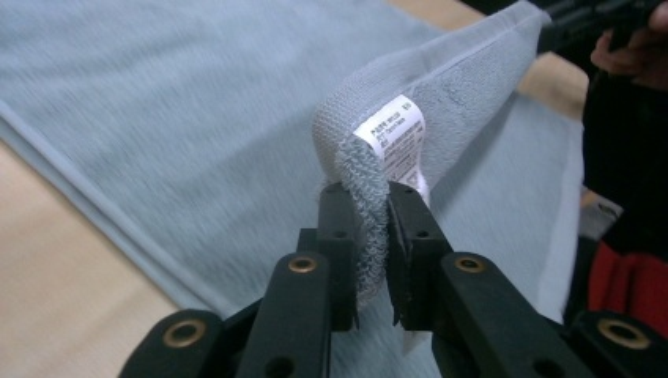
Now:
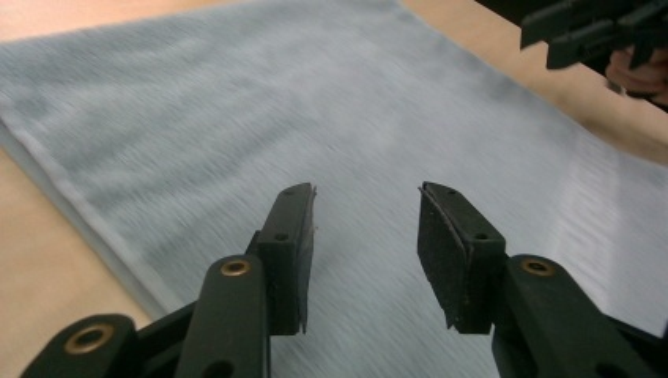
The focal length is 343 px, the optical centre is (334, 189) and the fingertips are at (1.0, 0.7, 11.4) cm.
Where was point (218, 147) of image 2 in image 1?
[117, 50]
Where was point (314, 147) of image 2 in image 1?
[214, 56]
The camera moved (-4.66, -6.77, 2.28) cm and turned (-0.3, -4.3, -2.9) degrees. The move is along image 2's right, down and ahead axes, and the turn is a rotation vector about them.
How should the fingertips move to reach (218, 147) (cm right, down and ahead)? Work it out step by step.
In image 1: (117, 50)
Lens distortion: small
With the camera's turn undone = (117, 50) rotated by (0.3, 4.3, 2.9) degrees = (158, 44)
Disparity in y = 44 − 147 = -103 px
Pixels from centre = 44 − 189 = -145 px
Depth = (focal length × move down − pixels from centre × move ahead) ÷ disparity = (343 × (-6.77) − (-145) × 2.28) ÷ (-103) = (-2322.11 − (-330.6)) ÷ (-103) = -1991.51 ÷ (-103) = 19.3 cm
Right of the camera = (x − centre x) × depth ÷ focal length = (218 − 334) × 19.3 ÷ 343 = -6.5 cm
Down from the camera = (y − centre y) × depth ÷ focal length = (147 − 189) × 19.3 ÷ 343 = -2.4 cm
Offset = (right, down, depth) − fingertips = (-6.5, -2.4, 19.3) − (1.0, 0.7, 11.4) = (-7.5, -3.1, 7.9) cm
Between the fingers? no
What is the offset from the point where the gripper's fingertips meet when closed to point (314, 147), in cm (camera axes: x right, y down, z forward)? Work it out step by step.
In image 1: (214, 56)
Lens distortion: small
With the camera's turn undone = (214, 56) rotated by (0.3, 4.3, 2.9) degrees = (249, 52)
Disparity in y = 52 − 147 = -95 px
Pixels from centre = 52 − 189 = -137 px
Depth = (focal length × move down − pixels from centre × move ahead) ÷ disparity = (343 × (-6.77) − (-137) × 2.28) ÷ (-95) = (-2322.11 − (-312.36)) ÷ (-95) = -2009.75 ÷ (-95) = 21.2 cm
Right of the camera = (x − centre x) × depth ÷ focal length = (314 − 334) × 21.2 ÷ 343 = -1.2 cm
Down from the camera = (y − centre y) × depth ÷ focal length = (147 − 189) × 21.2 ÷ 343 = -2.6 cm
Offset = (right, down, depth) − fingertips = (-1.2, -2.6, 21.2) − (1.0, 0.7, 11.4) = (-2.2, -3.3, 9.8) cm
Between the fingers? no
